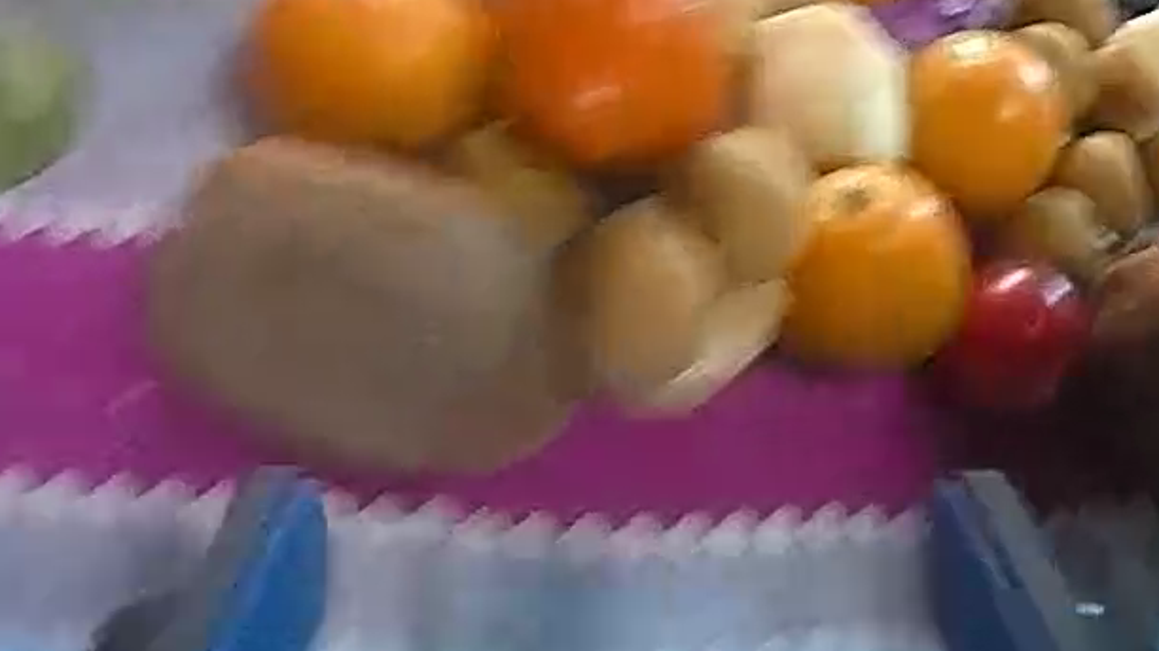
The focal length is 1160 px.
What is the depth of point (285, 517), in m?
0.107
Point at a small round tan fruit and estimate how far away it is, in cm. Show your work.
Pixel: (741, 180)
Edge pixels: (711, 137), (795, 254)
Apparent size = sqrt((795 - 711)**2 + (254 - 137)**2) = 144 px
Physical size ~ 2.3 cm
Depth = focal length * physical size / apparent size = 1160 * 2.3 / 144 = 18.5 cm
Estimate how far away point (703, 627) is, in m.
0.187
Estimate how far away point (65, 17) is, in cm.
20.7
